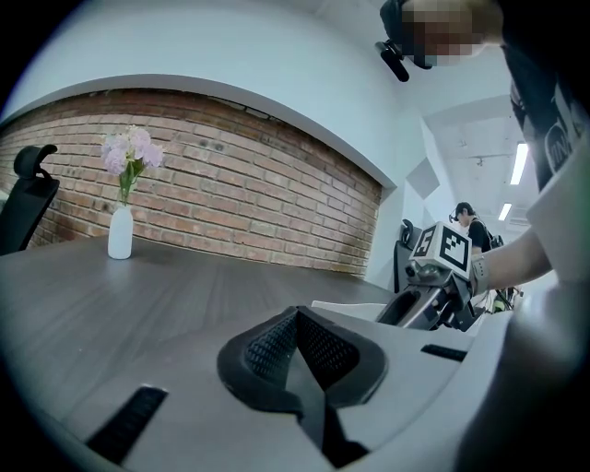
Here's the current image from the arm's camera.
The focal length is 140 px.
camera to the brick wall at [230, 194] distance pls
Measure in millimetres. Looks like 539mm.
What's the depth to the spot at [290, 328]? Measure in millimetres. The camera is 94mm from the spot at [290, 328].
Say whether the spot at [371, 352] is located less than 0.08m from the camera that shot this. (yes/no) yes
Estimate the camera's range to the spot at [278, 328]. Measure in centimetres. Close to 8.2cm.
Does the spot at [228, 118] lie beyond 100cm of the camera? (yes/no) no
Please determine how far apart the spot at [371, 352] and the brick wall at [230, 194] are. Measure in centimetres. About 61.9cm.
